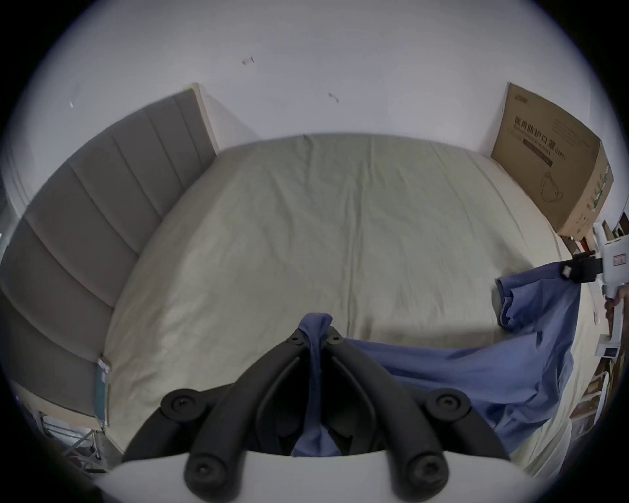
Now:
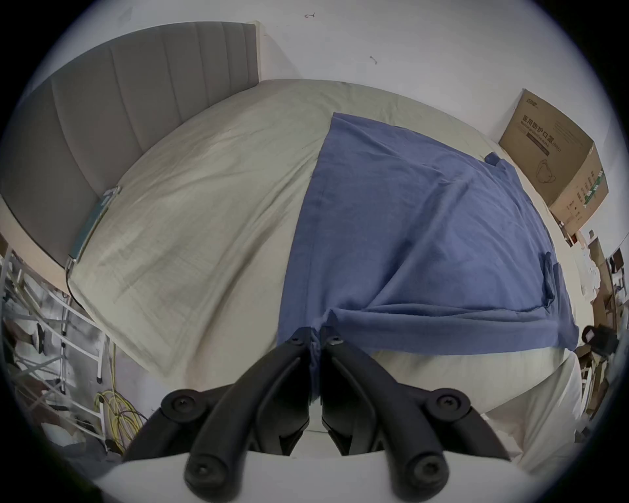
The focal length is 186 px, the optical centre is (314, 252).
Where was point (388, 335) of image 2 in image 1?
out of view
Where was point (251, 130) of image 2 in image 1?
[191, 312]
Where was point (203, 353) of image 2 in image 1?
out of view
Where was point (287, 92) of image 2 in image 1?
[236, 189]
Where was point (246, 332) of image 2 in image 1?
out of view
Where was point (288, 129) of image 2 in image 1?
[225, 312]
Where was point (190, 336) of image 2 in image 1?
out of view
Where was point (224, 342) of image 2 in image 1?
out of view
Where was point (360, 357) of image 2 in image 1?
on the gripper
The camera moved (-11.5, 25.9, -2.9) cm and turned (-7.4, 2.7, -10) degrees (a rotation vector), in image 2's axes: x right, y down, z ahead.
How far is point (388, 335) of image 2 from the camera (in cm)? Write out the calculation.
Match in image 1: out of view, so can't triangulate
Depth by eye ≈ 12.0 cm
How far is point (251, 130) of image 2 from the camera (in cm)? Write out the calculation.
Match in image 1: (191, 312)
Lens distortion: too large to triangulate
Depth by eye ≈ 29.1 cm
